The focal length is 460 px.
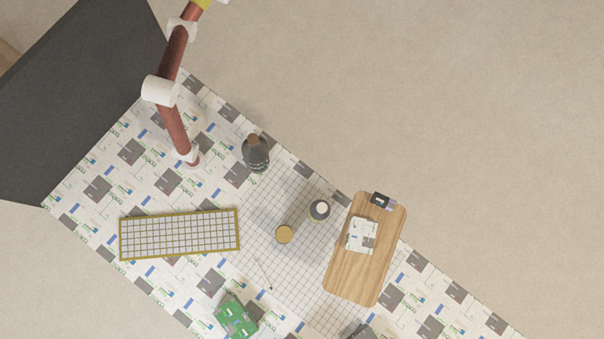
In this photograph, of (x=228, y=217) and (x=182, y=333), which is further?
(x=182, y=333)

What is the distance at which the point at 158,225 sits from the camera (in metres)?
1.406

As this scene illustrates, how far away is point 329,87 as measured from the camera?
225.4 centimetres

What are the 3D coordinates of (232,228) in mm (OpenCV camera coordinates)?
(-213, 180, 1417)

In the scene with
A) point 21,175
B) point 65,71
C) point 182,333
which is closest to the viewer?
point 65,71

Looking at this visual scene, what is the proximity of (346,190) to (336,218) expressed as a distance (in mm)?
716

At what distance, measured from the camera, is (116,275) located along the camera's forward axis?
2038 mm

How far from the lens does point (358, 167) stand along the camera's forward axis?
86.10 inches

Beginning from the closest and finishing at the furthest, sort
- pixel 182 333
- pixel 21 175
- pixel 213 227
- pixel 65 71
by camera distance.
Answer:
pixel 65 71 → pixel 21 175 → pixel 213 227 → pixel 182 333

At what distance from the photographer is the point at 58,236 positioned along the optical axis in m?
2.055

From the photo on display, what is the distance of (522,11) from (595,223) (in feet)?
3.668

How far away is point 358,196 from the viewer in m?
1.229

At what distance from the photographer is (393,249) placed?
1208 millimetres

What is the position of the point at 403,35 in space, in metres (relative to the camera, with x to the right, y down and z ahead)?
(0.509, -0.671, 2.326)

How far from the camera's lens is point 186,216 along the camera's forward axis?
1416 mm

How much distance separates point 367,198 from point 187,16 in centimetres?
65.7

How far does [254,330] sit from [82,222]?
0.619 m

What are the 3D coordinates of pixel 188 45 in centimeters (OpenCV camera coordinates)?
(-55.2, -60.5, 225.5)

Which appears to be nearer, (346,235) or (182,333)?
(346,235)

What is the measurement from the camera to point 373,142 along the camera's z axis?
2.214 metres

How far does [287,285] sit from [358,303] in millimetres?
300

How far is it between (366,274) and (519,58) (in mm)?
1695
